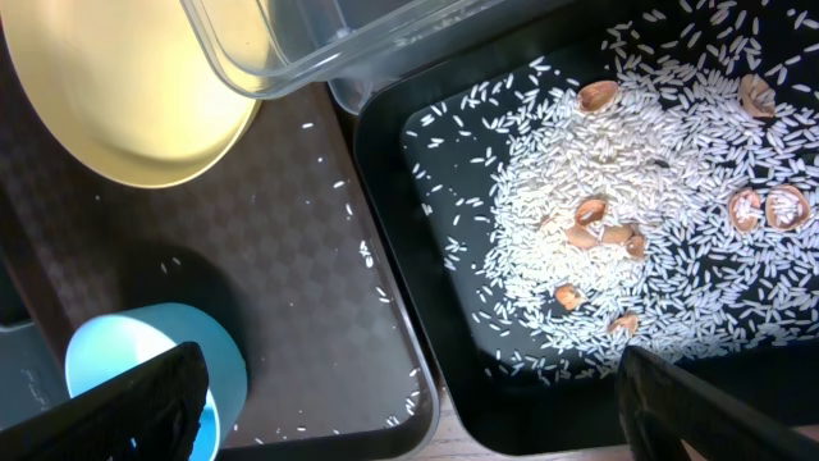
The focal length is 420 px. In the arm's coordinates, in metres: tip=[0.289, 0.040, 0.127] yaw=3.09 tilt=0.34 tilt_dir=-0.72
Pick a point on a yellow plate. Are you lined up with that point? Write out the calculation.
Yellow plate: pixel (135, 104)
Where the gripper would land: (474, 240)
Error right in the image: about -0.214 m
Error up in the image: about 0.074 m
Image right, in the arm's axes = (cos(yaw), sin(yaw)) = (cos(3.09), sin(3.09)) = (-0.999, 0.052)
Image up, in the arm's axes = (-sin(yaw), cos(yaw)) = (-0.052, -0.999)
Move = error right * image right + error up * image up = -0.214 * (-0.999, 0.052) + 0.074 * (-0.052, -0.999) = (0.210, -0.085) m
Goal = tip + move = (0.289, 0.040) + (0.210, -0.085) = (0.499, -0.045) m
Length of the move = sqrt(0.210^2 + (-0.085)^2) = 0.227 m
Lined up (within 0.02 m)? 0.227 >= 0.02, so no
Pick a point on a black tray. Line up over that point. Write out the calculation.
Black tray: pixel (527, 420)
Where the gripper would land: (474, 240)
Error right in the image: about 0.034 m
Error up in the image: about -0.092 m
Image right, in the arm's axes = (cos(yaw), sin(yaw)) = (cos(3.09), sin(3.09)) = (-0.999, 0.052)
Image up, in the arm's axes = (-sin(yaw), cos(yaw)) = (-0.052, -0.999)
Move = error right * image right + error up * image up = 0.034 * (-0.999, 0.052) + (-0.092) * (-0.052, -0.999) = (-0.029, 0.094) m
Goal = tip + move = (0.289, 0.040) + (-0.029, 0.094) = (0.260, 0.134) m
Length of the move = sqrt((-0.029)^2 + 0.094^2) = 0.098 m
Already lined up (within 0.02 m)? 0.098 >= 0.02, so no
